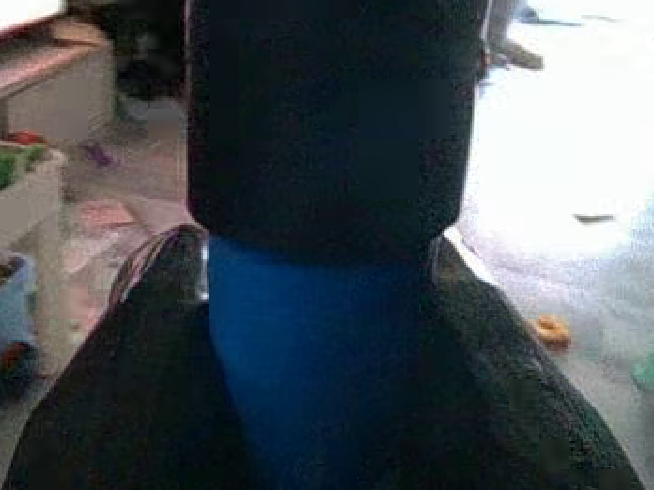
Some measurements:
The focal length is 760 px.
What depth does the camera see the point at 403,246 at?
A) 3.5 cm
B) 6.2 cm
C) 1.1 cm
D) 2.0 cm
B
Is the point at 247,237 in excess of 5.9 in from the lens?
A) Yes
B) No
B
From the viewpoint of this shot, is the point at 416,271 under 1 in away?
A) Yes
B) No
B
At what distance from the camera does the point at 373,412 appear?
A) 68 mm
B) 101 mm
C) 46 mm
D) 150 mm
A
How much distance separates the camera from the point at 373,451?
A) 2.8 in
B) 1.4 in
A
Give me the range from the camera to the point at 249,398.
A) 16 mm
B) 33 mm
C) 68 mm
C
